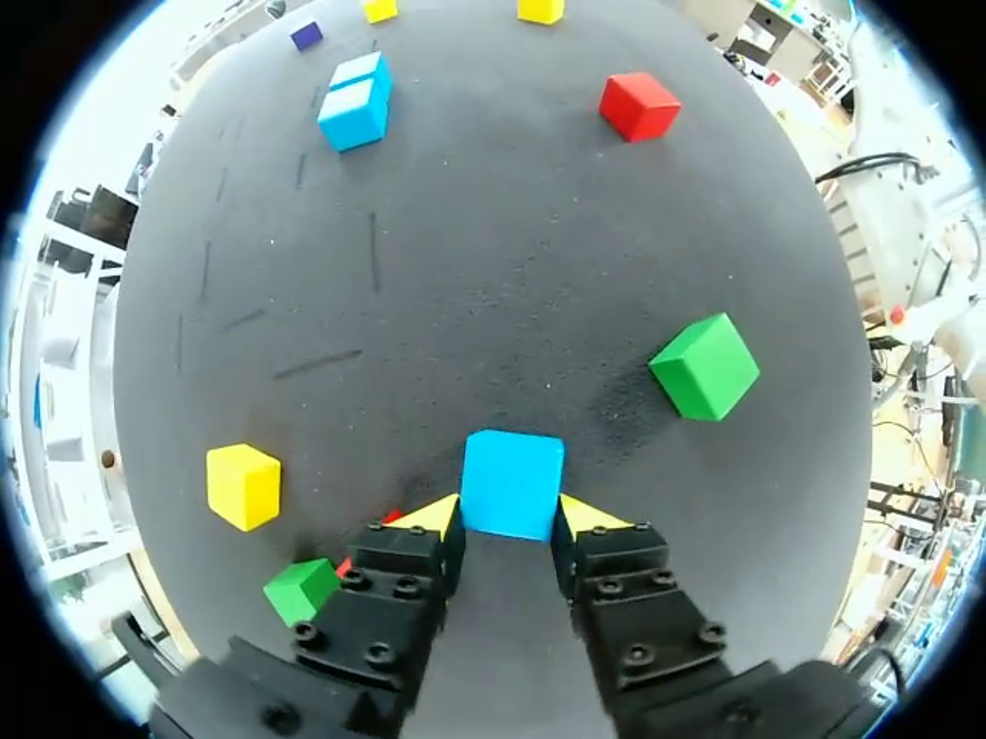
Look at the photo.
Jaw opening for the blue cube at 512,470?
[a] 1.2 inches
[b] 2.4 inches
[c] 4.9 inches
[d] 0.6 inches
a
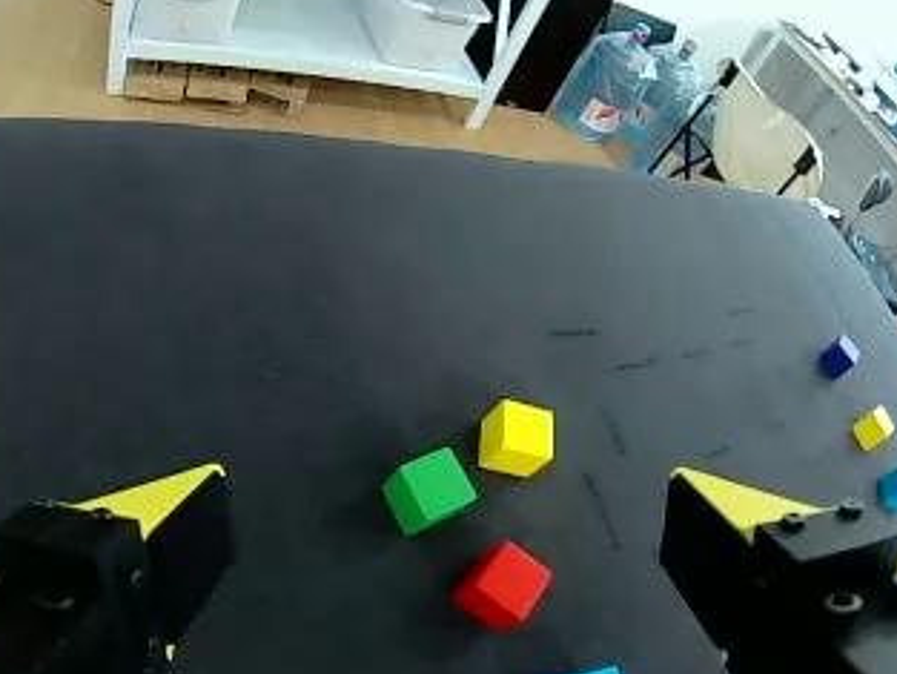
Jaw opening for the yellow cube at 517,431?
[a] 1.5 inches
[b] 3.0 inches
[c] 6.0 inches
[d] 0.8 inches
a
